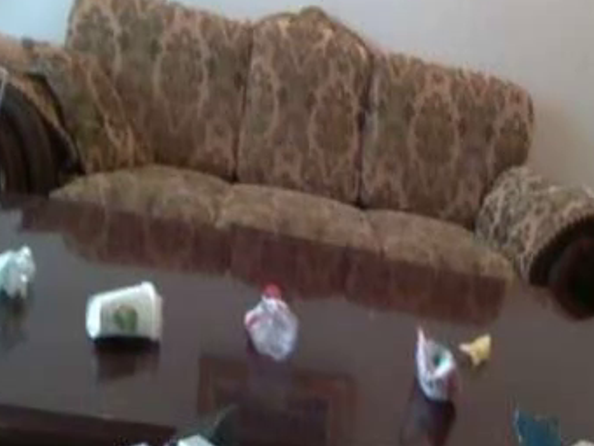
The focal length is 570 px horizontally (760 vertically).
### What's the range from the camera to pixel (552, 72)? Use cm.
It's roughly 271.9cm from the lens.

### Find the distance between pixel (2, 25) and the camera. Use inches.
Depth: 104.9in.

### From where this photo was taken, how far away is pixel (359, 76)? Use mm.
Somewhere near 2460mm.

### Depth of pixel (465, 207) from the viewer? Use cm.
Approximately 243.4cm.

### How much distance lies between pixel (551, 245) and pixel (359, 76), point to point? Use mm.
approx 989mm

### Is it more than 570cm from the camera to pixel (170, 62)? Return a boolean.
False

